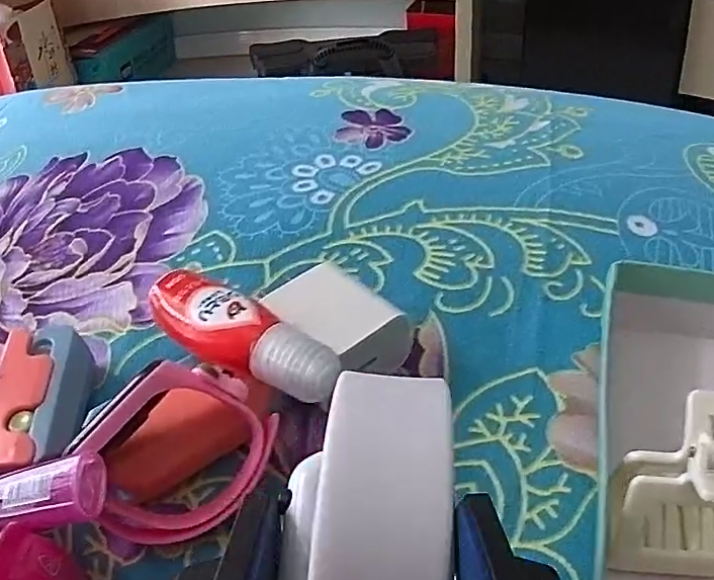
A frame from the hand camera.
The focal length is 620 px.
**Please tell me the depth of the point at (705, 123) as seen from the camera.
A) 13.6 in B) 24.5 in**
A) 13.6 in

**Please tell me the depth of the point at (434, 571) as seen from the camera.
A) 7.4 in B) 16.1 in C) 3.4 in D) 1.6 in**
C) 3.4 in

**Find the distance between the point at (705, 123) and the point at (434, 571).
A) 30.3 in B) 14.4 in**
B) 14.4 in

**Quick one: depth of the point at (16, 309)?
A) 10.3 in B) 17.7 in C) 6.1 in**
A) 10.3 in

